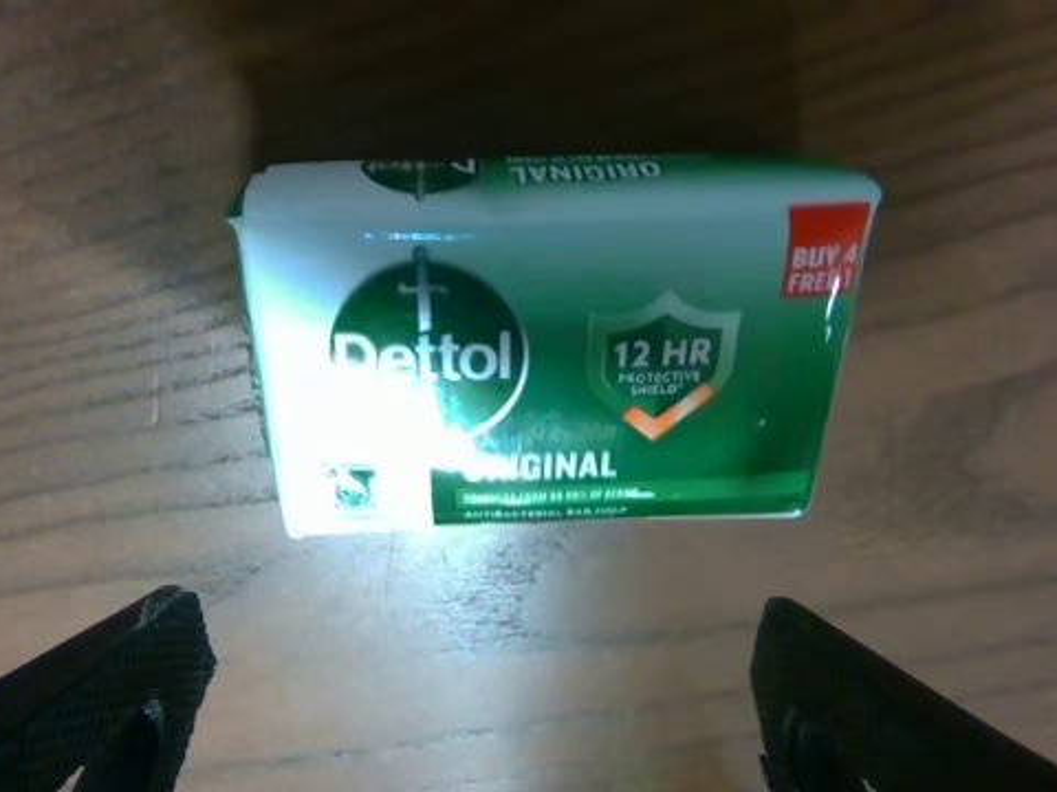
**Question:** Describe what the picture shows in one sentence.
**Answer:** A green and white pack of Dettol Original soap lies on a brown wooden surface, with two dark gripper fingers at the bottom corners of the view.

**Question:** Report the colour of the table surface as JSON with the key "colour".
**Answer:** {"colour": "brown"}

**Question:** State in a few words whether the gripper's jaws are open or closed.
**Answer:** Open, spread apart

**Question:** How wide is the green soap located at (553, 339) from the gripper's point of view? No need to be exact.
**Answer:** 55 mm

